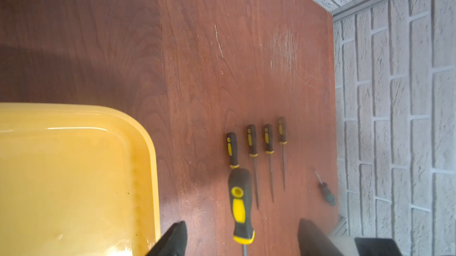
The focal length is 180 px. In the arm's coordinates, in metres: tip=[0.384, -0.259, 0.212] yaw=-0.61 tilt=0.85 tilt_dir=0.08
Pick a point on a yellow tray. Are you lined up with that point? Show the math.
Yellow tray: pixel (77, 214)
Where the gripper would land if it went straight down: (149, 167)
Gap right in the image ≈ -0.071 m
Gap up in the image ≈ -0.040 m
Image right, in the arm's axes = (cos(yaw), sin(yaw)) = (cos(-0.61), sin(-0.61)) = (0.820, -0.573)
Image up, in the arm's axes = (-sin(yaw), cos(yaw)) = (0.573, 0.820)
Move = gap right × image right + gap up × image up = -0.071 × (0.820, -0.573) + (-0.040) × (0.573, 0.820) = (-0.081, 0.008) m
Target = tip + move = (0.384, -0.259) + (-0.081, 0.008) = (0.303, -0.251) m
Length of the move = √((-0.081)² + 0.008²) = 0.081 m
Lined up (within 0.02 m)? 0.081 ≥ 0.02, so no
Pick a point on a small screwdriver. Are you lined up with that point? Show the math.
Small screwdriver: pixel (268, 127)
Where the gripper would land if it went straight down: (149, 167)
Gap right in the image ≈ 0.227 m
Gap up in the image ≈ 0.052 m
Image right, in the arm's axes = (cos(yaw), sin(yaw)) = (cos(-0.61), sin(-0.61)) = (0.820, -0.573)
Image up, in the arm's axes = (-sin(yaw), cos(yaw)) = (0.573, 0.820)
Move = gap right × image right + gap up × image up = 0.227 × (0.820, -0.573) + 0.052 × (0.573, 0.820) = (0.216, -0.087) m
Target = tip + move = (0.384, -0.259) + (0.216, -0.087) = (0.600, -0.346) m
Length of the move = √(0.216² + (-0.087)²) = 0.233 m
Lined up (within 0.02 m)? 0.233 ≥ 0.02, so no
